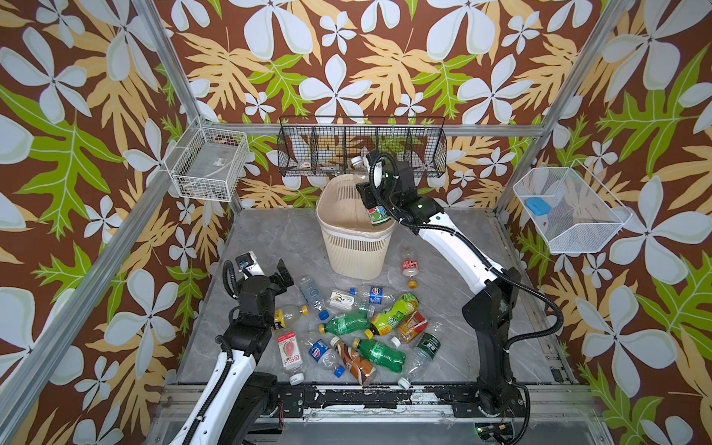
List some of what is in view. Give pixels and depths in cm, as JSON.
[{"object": "black base rail", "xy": [310, 402], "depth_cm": 76.4}]
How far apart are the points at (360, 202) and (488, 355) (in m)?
0.614
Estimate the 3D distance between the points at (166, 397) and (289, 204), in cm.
80.8
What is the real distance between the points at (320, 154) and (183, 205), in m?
0.488
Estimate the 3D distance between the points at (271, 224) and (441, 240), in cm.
81.8
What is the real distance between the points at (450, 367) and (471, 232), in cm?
57.3
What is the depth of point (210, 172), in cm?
83.6
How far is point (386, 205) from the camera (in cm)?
68.4
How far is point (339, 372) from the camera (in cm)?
77.6
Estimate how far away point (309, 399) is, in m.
0.782
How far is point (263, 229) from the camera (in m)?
1.166
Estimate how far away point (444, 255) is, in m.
0.586
